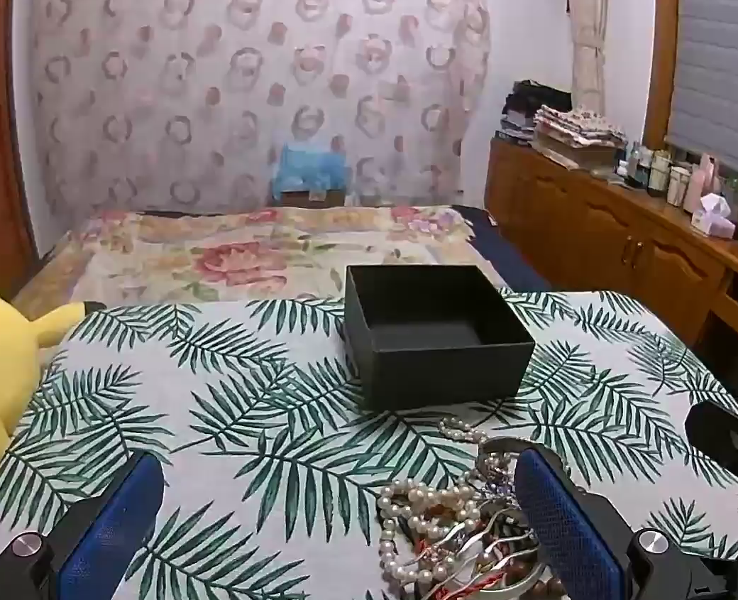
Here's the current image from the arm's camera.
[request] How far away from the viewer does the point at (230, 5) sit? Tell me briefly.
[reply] From the viewpoint of this photo, the point at (230, 5) is 162cm away.
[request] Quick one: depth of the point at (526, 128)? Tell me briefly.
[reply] The point at (526, 128) is at a depth of 201cm.
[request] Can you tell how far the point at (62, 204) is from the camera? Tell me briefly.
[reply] The distance between the lens and the point at (62, 204) is 184cm.
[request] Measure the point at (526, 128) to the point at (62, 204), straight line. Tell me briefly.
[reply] The estimated distance from the point at (62, 204) to the point at (526, 128) is 242cm.
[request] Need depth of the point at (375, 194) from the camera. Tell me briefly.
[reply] The camera sees the point at (375, 194) at a depth of 223cm.
